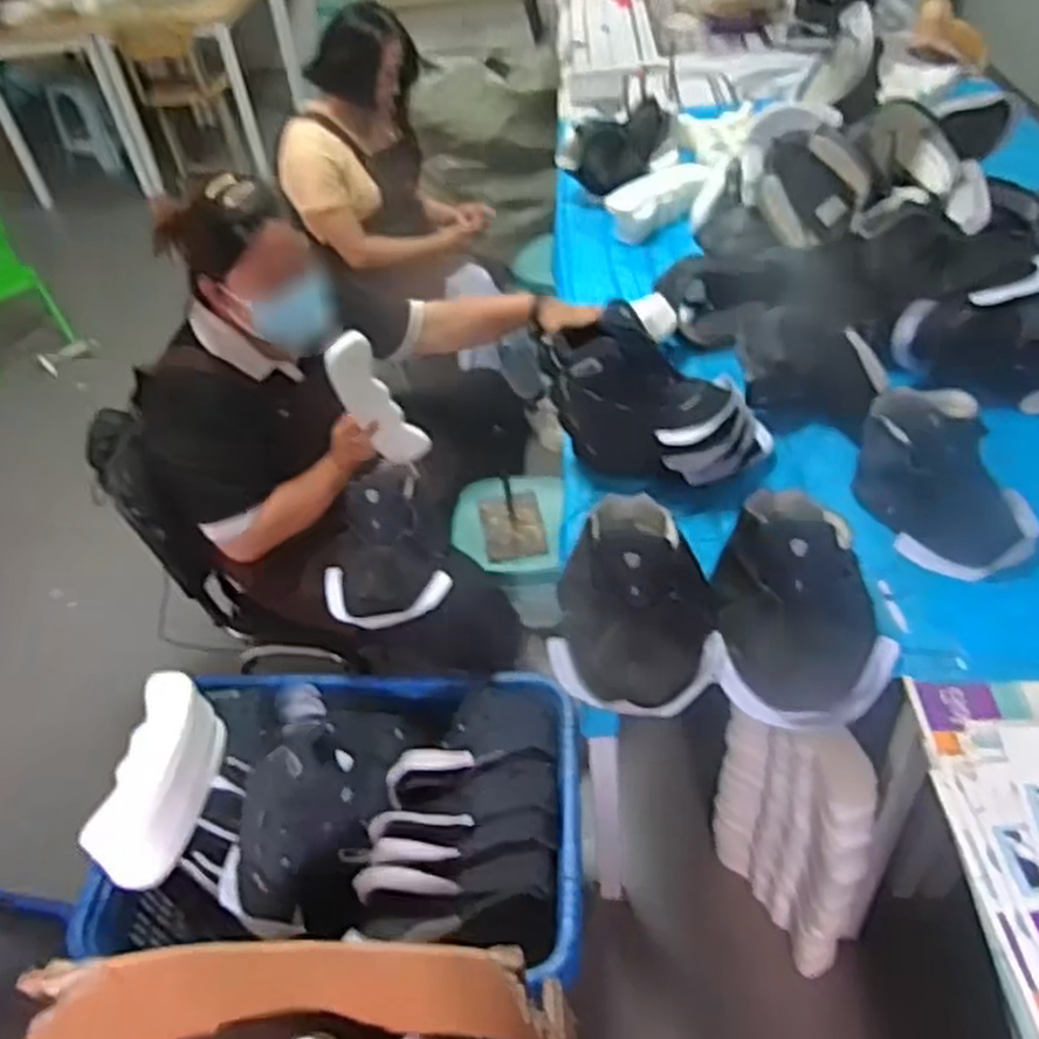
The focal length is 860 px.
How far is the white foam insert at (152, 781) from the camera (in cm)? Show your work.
Opposite edges: (199, 689), (113, 885)
True span ≈ 31.5 cm
Span in the image = √((199 - 113)² + (885 - 689)²) = 214 px
Distance from the camera = focal length × true span / span in the image = 860 × 31.5 / 214 = 126.6 cm
